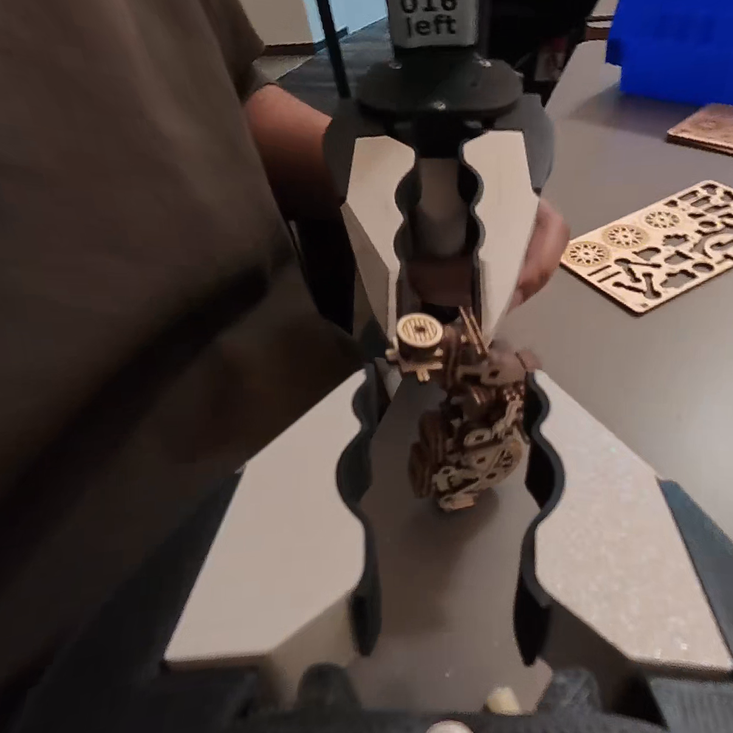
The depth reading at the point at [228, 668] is six centimetres.
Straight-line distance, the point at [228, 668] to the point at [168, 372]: eighteen centimetres.
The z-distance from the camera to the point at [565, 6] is ninety-five centimetres.
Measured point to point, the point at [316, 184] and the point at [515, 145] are twenty centimetres apart.
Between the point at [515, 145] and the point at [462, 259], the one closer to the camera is the point at [515, 145].
